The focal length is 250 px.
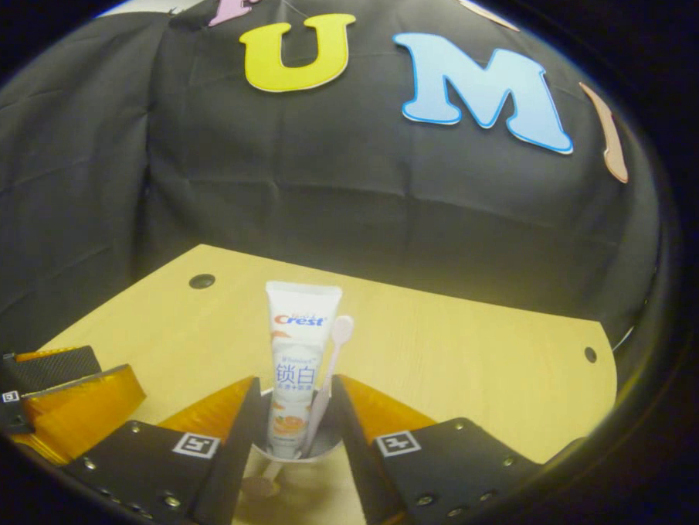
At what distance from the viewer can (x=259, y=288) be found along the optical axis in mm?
438

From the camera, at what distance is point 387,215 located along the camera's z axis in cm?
52.7

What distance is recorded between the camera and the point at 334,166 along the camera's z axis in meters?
0.51

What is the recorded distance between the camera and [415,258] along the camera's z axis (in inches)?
21.41

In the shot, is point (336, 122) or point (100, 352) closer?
point (100, 352)

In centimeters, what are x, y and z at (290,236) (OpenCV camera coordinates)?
(-14.8, -7.6, 60.8)

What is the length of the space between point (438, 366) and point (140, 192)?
99.9 centimetres

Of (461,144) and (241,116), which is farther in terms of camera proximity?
(241,116)

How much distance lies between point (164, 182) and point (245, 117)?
402mm

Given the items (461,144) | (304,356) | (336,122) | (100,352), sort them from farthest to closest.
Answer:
(336,122) > (461,144) > (100,352) > (304,356)

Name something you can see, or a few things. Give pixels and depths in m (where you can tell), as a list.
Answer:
- light wooden desktop (460,369): 0.306 m
- white cup (298,447)
- upright toothpaste (298,352): 0.112 m

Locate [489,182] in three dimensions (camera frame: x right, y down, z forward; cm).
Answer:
(29.2, -17.8, 42.1)

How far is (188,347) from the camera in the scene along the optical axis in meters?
0.28

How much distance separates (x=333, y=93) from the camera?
0.43 meters

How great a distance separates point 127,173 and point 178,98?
33.8cm

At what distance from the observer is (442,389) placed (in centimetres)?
27.2

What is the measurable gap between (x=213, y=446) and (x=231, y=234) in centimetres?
68.7

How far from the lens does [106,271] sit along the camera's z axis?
1.744ft
